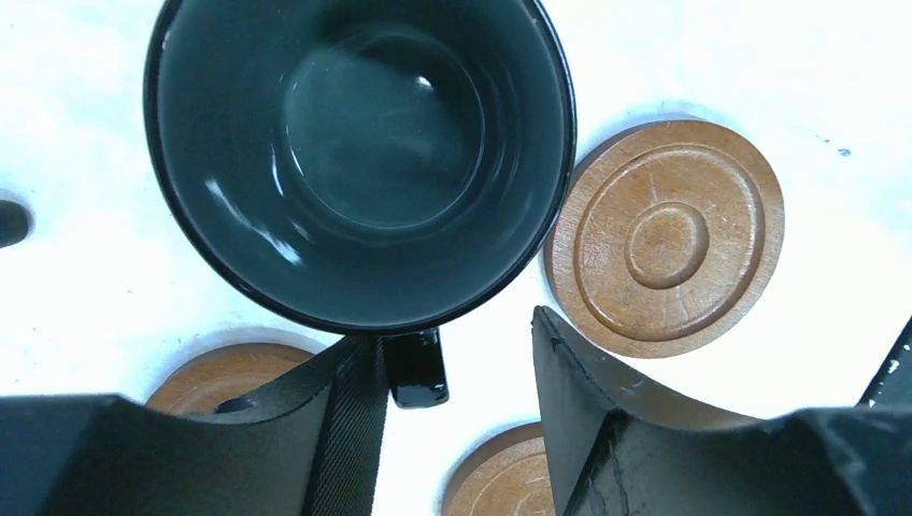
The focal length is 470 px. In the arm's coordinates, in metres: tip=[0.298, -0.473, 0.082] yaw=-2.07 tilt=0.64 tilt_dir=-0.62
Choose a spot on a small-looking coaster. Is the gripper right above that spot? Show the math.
Small-looking coaster: at (498, 486)
Spot straight below the gripper: (451, 269)
Gap right in the image ≈ 0.022 m
Gap up in the image ≈ -0.114 m
Image right, in the arm's axes = (cos(yaw), sin(yaw)) = (cos(-2.07), sin(-2.07)) = (-0.479, -0.878)
Image up, in the arm's axes = (-sin(yaw), cos(yaw)) = (0.878, -0.479)
Move = gap right × image right + gap up × image up = 0.022 × (-0.479, -0.878) + (-0.114) × (0.878, -0.479) = (-0.111, 0.035) m
New position = tip + move = (0.298, -0.473) + (-0.111, 0.035) = (0.187, -0.438) m
Distance to move = √((-0.111)² + 0.035²) = 0.116 m
Lined up (within 0.02 m)? 0.116 ≥ 0.02, so no
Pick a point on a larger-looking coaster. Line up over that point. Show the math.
Larger-looking coaster: at (663, 249)
Spot straight below the gripper: (451, 269)
Gap right in the image ≈ 0.097 m
Gap up in the image ≈ 0.007 m
Image right, in the arm's axes = (cos(yaw), sin(yaw)) = (cos(-2.07), sin(-2.07)) = (-0.479, -0.878)
Image up, in the arm's axes = (-sin(yaw), cos(yaw)) = (0.878, -0.479)
Move = gap right × image right + gap up × image up = 0.097 × (-0.479, -0.878) + 0.007 × (0.878, -0.479) = (-0.040, -0.089) m
New position = tip + move = (0.298, -0.473) + (-0.040, -0.089) = (0.258, -0.562) m
Distance to move = √((-0.040)² + (-0.089)²) = 0.098 m
Already lined up (within 0.02 m)? 0.098 ≥ 0.02, so no
